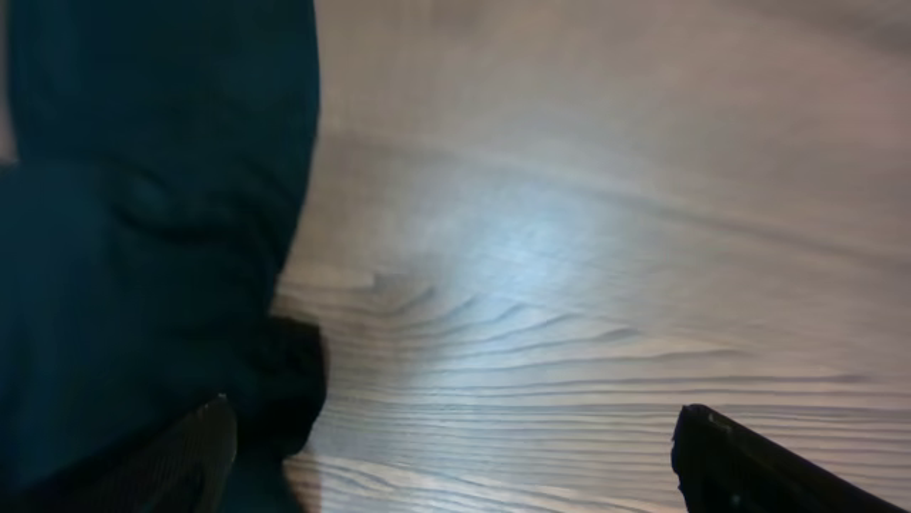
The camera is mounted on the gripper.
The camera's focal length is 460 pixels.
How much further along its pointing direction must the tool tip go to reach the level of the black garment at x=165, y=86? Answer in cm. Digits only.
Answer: 21.7
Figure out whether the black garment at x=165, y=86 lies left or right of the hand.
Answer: left
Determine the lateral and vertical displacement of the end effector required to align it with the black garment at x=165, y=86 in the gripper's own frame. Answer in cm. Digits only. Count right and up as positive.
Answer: -17.3, 4.4
